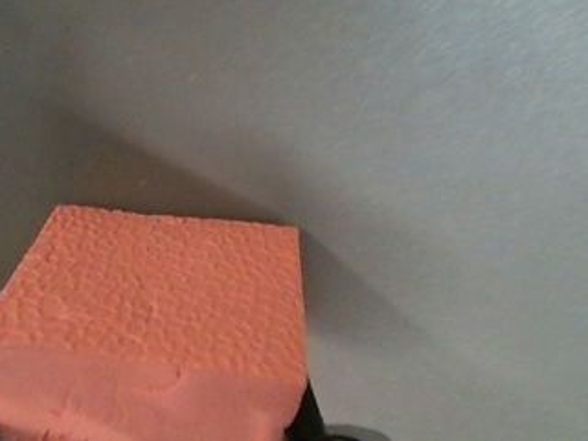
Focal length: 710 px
Give the depth of the orange block at (147, 401) relative to the camera.
(A) 5.0 inches
(B) 2.5 inches
(C) 1.2 inches
A
Give the depth of the surface at (118, 57) relative to the camera.
(A) 6.0 inches
(B) 3.9 inches
(C) 9.3 inches
(D) 14.5 inches
A
Give the depth of the surface at (414, 107) relative to the camera.
(A) 1.5 inches
(B) 0.7 inches
(C) 3.1 inches
(D) 6.3 inches
D
Give the depth of the surface at (175, 293) relative to the camera.
(A) 19.8 inches
(B) 37.4 inches
(C) 10.5 inches
(D) 5.6 inches
D
